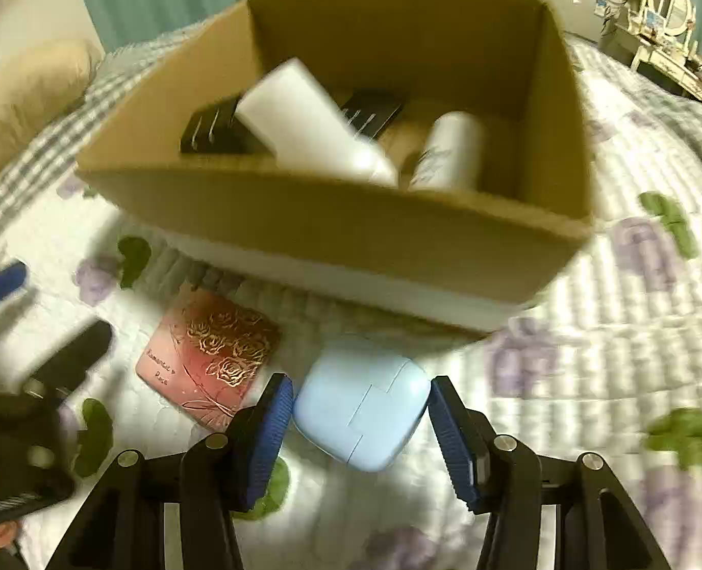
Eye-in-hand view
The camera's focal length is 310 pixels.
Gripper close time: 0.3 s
Estimate the camera's range to the pale blue case at 361,409. Report lengths in mm.
Answer:
102 mm.
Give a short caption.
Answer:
Gripper at a pale blue case beside a cardboard box
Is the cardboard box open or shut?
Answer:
The cardboard box is open at the top.
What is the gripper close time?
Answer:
0.3 s
Which is nearest the camera out of the spot at pixel 156,156 and the cardboard box at 341,223?
Answer:
The cardboard box at 341,223.
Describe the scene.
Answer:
A robot gripper with blue pads is at a small rounded pale blue case above a quilted bedspread with a purple and green floral pattern. A reddish-pink square item with gold roses lies to the left. Behind them is a cardboard box holding white and black items.
